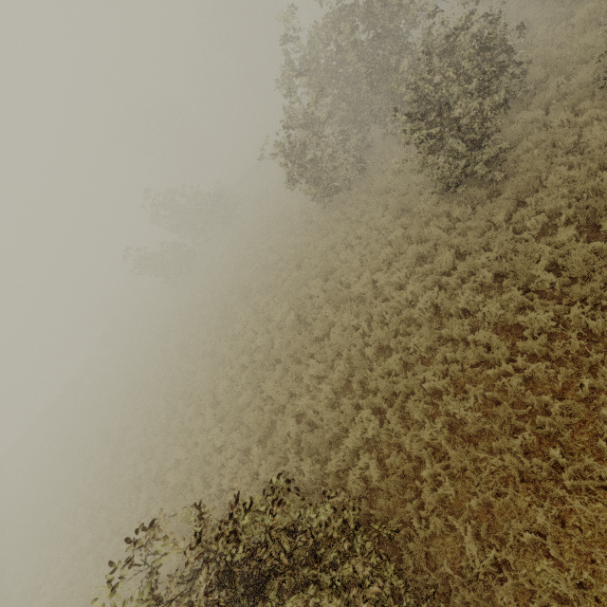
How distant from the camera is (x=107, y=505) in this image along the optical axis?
14.8 meters

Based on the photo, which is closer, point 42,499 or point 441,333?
point 441,333

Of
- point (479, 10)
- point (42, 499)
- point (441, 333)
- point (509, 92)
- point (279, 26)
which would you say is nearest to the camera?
point (441, 333)

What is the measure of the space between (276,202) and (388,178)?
11483 mm

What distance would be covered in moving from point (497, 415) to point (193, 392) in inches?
539

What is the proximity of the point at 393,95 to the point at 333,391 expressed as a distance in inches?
558

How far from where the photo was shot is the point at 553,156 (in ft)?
29.9

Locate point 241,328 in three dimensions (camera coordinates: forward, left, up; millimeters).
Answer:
(15609, 3195, -1293)

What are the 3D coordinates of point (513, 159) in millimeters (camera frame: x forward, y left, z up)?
(10164, -7035, 4812)

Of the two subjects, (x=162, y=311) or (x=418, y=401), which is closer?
(x=418, y=401)

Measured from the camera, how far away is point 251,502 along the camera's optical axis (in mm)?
4105

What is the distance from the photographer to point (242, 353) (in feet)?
48.1

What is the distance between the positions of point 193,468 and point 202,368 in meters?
5.26

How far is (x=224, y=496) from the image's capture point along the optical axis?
32.4ft

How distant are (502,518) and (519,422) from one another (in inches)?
67.8

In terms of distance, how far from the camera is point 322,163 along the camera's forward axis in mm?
13477

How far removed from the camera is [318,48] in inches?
536

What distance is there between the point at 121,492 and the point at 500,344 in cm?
1690

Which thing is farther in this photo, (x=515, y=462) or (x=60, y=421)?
(x=60, y=421)

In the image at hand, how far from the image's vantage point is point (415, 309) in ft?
28.1

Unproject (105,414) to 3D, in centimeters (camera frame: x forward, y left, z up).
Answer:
(2202, 1434, -808)

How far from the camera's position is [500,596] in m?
4.76

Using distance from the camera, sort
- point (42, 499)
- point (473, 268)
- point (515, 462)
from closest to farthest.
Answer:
point (515, 462) < point (473, 268) < point (42, 499)
